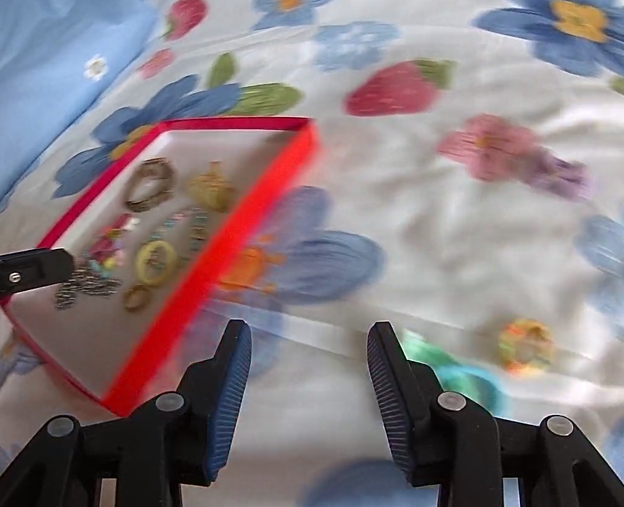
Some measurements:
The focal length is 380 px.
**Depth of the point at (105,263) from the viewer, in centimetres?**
Looks like 29.3 centimetres.

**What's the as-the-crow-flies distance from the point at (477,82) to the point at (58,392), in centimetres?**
About 43.6 centimetres apart.

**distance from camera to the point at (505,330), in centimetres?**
Roughly 17.1 centimetres from the viewpoint.

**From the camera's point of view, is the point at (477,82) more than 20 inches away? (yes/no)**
no

